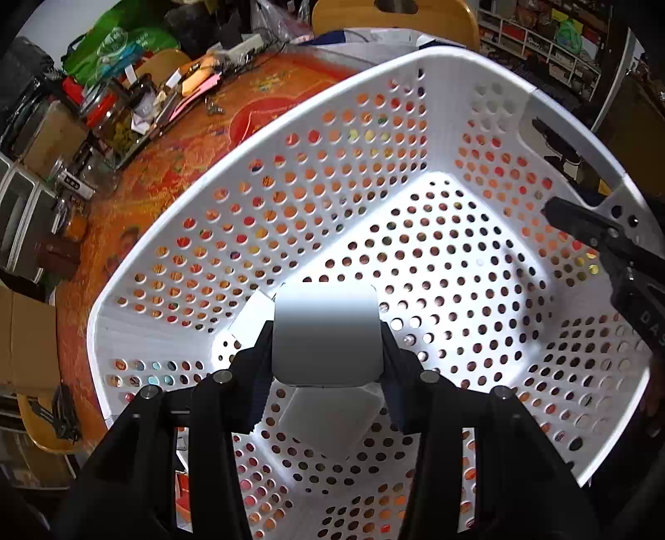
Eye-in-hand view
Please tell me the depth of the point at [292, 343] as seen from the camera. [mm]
About 96 millimeters.
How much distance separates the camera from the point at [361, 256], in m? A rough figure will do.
About 0.20 meters.
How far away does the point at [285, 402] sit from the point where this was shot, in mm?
About 176 millimeters.
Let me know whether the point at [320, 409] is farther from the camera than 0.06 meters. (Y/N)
Y.
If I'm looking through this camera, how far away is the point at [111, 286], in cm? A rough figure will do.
About 11 centimeters.
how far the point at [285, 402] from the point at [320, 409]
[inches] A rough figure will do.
About 2 inches.
